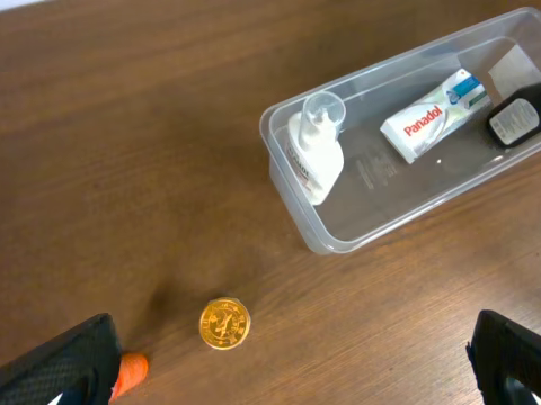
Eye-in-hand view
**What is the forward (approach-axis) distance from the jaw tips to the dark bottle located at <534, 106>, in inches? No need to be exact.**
12 inches.

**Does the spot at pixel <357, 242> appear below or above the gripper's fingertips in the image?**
Above.

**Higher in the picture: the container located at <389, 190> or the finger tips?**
The container located at <389, 190>.

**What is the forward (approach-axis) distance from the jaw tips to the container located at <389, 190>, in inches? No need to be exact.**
11 inches.

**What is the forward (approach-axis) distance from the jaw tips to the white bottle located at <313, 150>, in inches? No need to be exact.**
8 inches.

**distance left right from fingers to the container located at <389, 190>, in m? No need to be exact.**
0.10 meters to the right.

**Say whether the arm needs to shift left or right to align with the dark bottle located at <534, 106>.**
Right.

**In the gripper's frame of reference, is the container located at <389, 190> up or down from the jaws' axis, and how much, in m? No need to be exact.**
0.09 meters down.

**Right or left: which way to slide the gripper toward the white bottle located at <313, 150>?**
Right.

